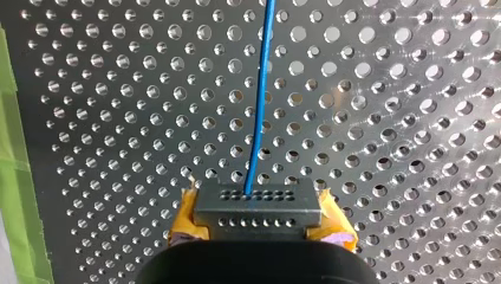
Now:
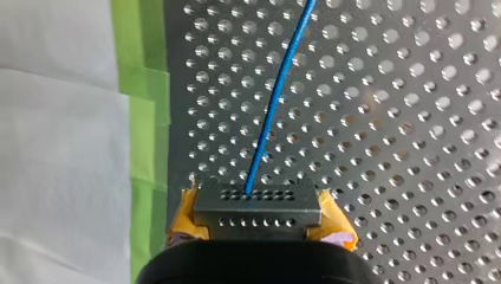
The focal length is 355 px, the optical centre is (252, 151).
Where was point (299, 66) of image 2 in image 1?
[141, 5]
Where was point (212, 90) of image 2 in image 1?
[52, 44]
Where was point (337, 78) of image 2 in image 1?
[183, 16]
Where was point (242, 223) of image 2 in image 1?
moved
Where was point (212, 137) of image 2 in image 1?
[65, 101]
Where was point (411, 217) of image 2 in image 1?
[285, 166]
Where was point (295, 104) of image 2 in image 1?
[146, 51]
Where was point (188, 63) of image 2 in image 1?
[21, 14]
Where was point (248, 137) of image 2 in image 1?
[104, 96]
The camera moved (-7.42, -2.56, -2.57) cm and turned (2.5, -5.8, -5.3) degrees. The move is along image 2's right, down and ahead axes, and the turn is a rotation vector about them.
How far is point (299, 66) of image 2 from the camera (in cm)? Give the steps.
In image 1: (141, 5)
Lens distortion: small
With the camera's turn undone = (141, 5) rotated by (-2.5, 5.8, 5.3) degrees = (193, 18)
Disparity in x = 193 - 299 = -106 px
Pixels from centre = 193 - 252 = -59 px
Depth = (focal length * move right - pixels from centre * move ahead) / disparity = (355 * (-7.42) - (-59) * (-2.57)) / (-106) = (-2634.1 - 151.63) / (-106) = -2785.73 / (-106) = 26.3 cm
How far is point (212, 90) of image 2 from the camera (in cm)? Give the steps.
In image 1: (52, 44)
Lens distortion: small
With the camera's turn undone = (52, 44) rotated by (-2.5, 5.8, 5.3) degrees = (108, 50)
Disparity in x = 108 - 212 = -104 px
Pixels from centre = 108 - 252 = -144 px
Depth = (focal length * move right - pixels from centre * move ahead) / disparity = (355 * (-7.42) - (-144) * (-2.57)) / (-104) = (-2634.1 - 370.08) / (-104) = -3004.18 / (-104) = 28.9 cm
